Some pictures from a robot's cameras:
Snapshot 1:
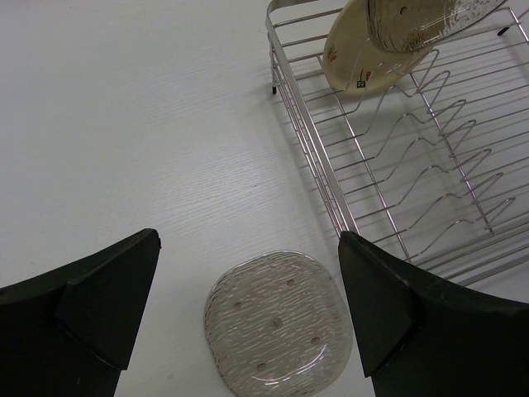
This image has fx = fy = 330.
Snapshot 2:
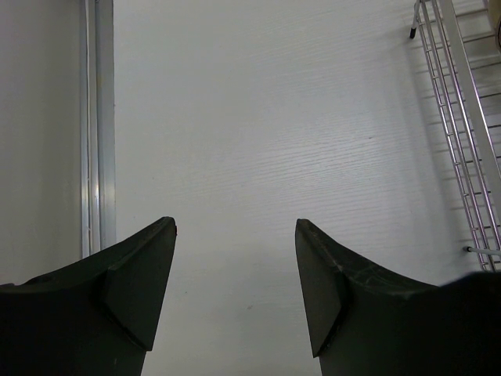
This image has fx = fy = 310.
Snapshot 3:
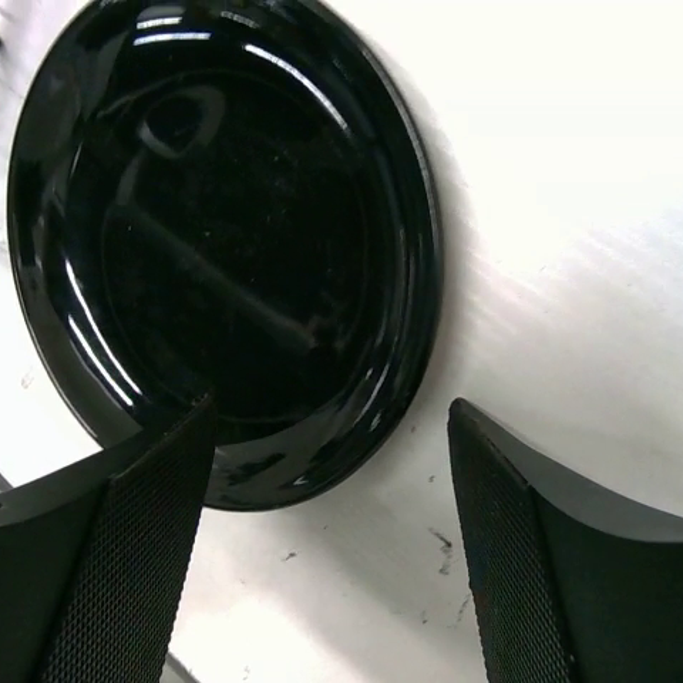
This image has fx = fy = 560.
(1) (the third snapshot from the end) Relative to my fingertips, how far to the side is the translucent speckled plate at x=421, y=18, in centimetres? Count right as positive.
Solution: +18.0
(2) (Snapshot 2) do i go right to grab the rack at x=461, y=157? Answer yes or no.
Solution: Yes.
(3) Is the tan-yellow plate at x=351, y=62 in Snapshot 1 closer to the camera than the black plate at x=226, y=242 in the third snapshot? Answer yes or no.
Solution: No.
